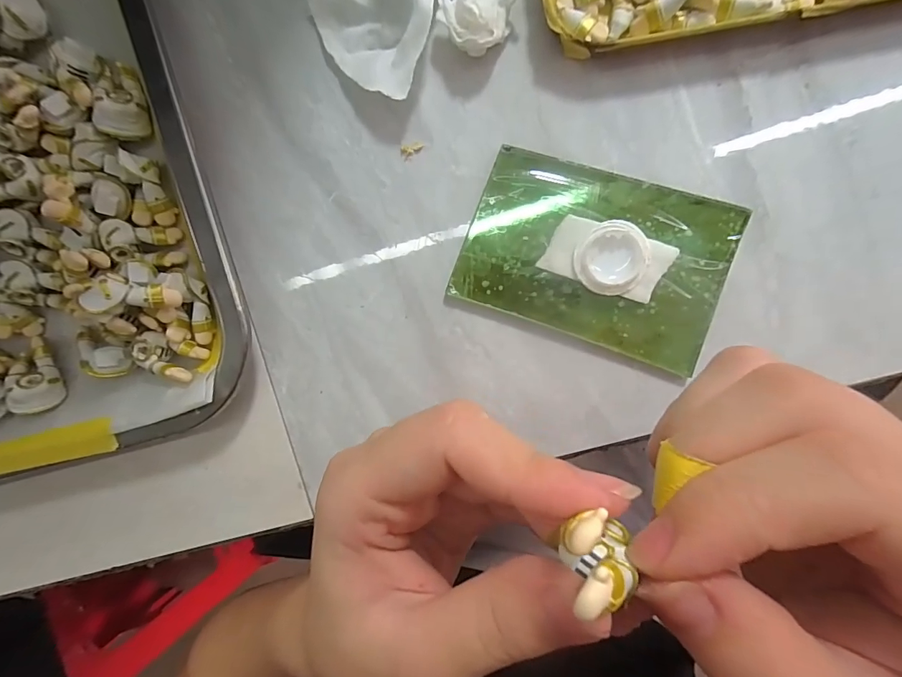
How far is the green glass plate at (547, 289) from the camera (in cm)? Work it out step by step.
Edge pixels: (475, 206), (721, 293)
Physical size ≈ 10.4 cm
Size in the image = sqrt((721 - 475)^2 + (293 - 206)^2) = 261 px
Focal length ≈ 420 px
Depth = focal length * physical size / size in the image = 420 * 10.4 / 261 = 16.7 cm
